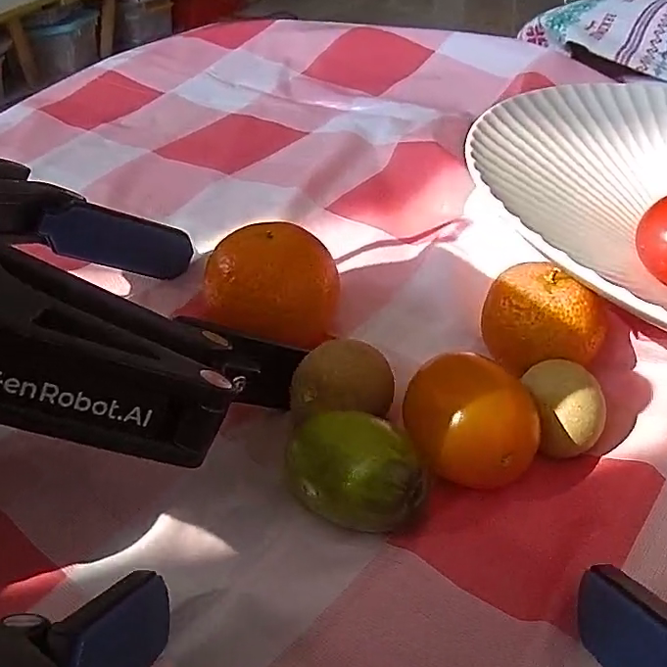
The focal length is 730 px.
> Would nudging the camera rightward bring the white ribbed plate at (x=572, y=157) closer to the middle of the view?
Yes
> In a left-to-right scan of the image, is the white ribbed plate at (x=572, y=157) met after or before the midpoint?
After
